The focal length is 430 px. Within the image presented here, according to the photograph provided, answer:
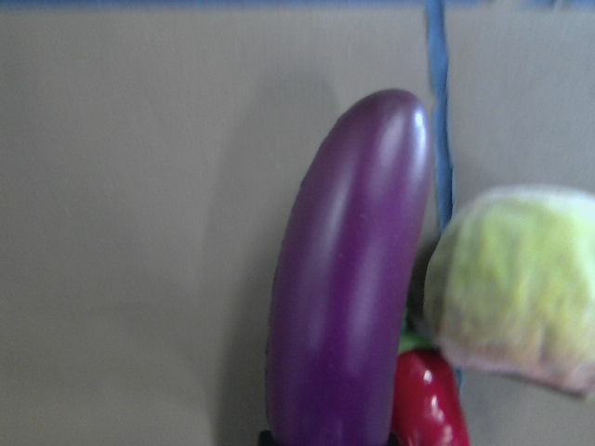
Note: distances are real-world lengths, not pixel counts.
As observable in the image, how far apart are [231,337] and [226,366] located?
0.012 metres

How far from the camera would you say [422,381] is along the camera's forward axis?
161 mm

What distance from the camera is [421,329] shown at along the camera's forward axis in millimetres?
179

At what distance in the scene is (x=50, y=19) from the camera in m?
0.161

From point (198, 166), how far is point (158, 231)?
0.100ft

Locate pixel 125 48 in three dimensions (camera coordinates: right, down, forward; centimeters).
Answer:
(-6.6, -6.8, 16.7)

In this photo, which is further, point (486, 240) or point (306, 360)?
point (486, 240)

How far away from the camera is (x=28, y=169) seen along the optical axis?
162 millimetres

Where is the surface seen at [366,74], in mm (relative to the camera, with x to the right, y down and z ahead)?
(29, -64, 184)

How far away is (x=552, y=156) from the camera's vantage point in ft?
0.663

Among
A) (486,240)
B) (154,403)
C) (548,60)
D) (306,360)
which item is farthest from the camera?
(548,60)

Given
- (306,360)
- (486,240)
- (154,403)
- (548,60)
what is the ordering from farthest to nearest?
(548,60)
(154,403)
(486,240)
(306,360)

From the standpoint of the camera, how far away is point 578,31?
202mm

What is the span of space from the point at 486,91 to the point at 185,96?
0.132m

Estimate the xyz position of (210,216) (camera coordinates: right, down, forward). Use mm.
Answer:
(-35, -3, 175)

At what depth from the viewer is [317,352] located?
0.118 meters

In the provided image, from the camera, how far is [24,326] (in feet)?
0.537

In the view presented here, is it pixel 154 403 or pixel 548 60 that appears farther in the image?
pixel 548 60

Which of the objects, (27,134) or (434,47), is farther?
(434,47)

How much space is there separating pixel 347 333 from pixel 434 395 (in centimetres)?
6.7

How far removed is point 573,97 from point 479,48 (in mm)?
53

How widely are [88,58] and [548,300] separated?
180mm

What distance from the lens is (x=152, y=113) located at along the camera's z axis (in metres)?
0.170
